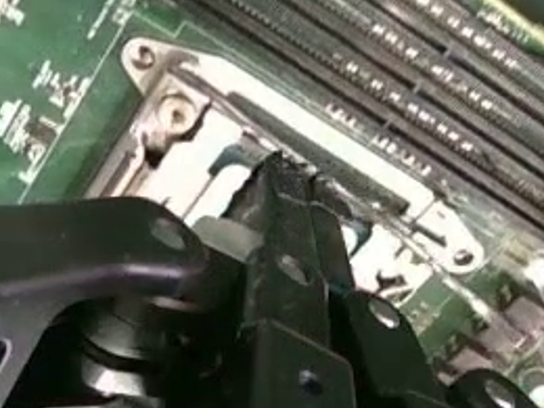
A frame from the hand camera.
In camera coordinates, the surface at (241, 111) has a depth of 187 millimeters.
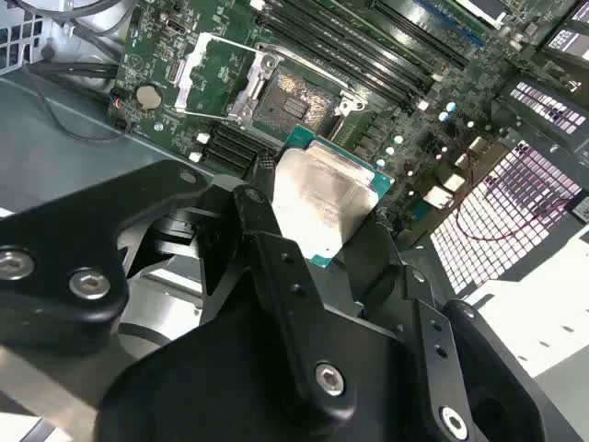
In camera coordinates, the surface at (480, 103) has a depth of 306 millimeters.
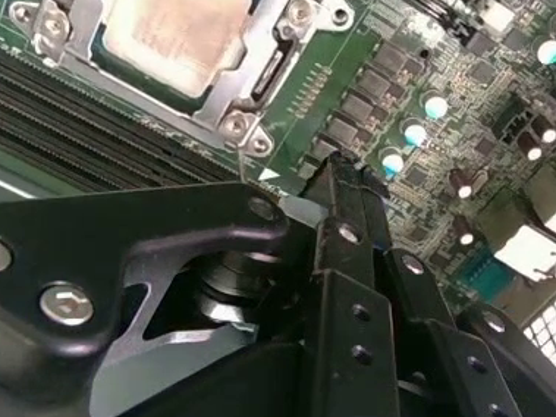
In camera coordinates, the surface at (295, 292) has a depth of 107 millimeters.
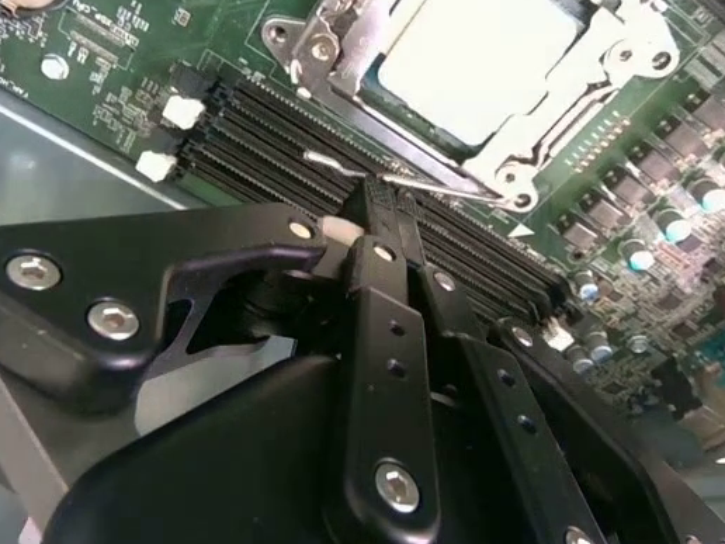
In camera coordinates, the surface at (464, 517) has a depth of 73 millimeters.
